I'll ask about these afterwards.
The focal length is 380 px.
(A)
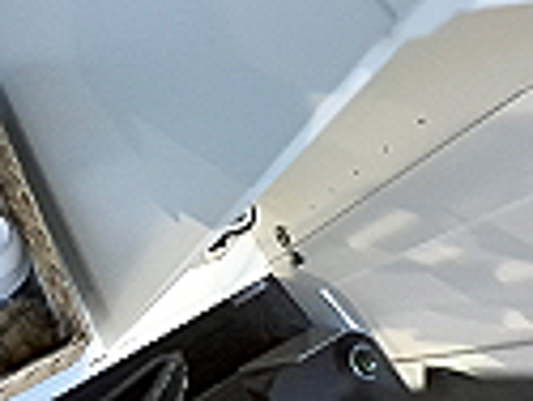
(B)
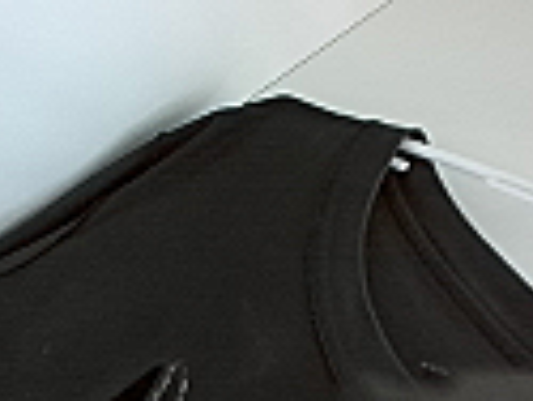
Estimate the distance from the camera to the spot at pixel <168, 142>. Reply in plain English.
Somewhere near 27.8 centimetres.
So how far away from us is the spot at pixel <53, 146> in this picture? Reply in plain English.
It's about 25.1 centimetres away.
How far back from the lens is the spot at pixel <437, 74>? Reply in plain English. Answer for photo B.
Depth: 28.7 centimetres.
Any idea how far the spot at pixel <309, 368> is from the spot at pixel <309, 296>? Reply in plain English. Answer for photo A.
Best guess: 25.8 centimetres.
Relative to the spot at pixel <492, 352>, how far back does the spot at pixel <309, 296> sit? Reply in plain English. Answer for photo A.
My estimate is 23.8 centimetres.
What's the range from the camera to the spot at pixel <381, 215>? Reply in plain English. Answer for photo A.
62.2 centimetres.
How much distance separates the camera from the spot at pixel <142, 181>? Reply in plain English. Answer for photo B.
I'd say 27.2 centimetres.
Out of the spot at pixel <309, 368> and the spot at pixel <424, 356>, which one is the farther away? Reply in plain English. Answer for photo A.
The spot at pixel <424, 356> is the farther one.
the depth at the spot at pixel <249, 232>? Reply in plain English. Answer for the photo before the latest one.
90.7 centimetres or so.
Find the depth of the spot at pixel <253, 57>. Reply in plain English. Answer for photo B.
It's roughly 30.0 centimetres from the lens.
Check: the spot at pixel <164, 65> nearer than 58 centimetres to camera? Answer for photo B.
Yes.
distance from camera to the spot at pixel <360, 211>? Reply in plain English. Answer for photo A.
About 64.8 centimetres.
